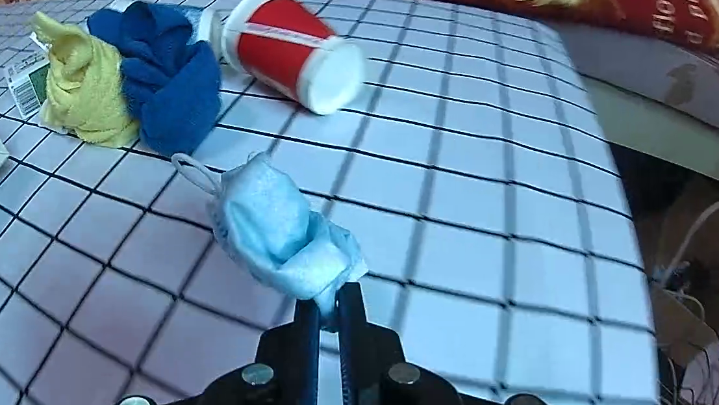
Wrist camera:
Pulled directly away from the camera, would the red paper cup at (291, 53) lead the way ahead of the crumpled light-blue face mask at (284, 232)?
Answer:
yes
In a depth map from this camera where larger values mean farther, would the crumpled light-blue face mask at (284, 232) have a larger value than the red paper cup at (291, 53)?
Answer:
no
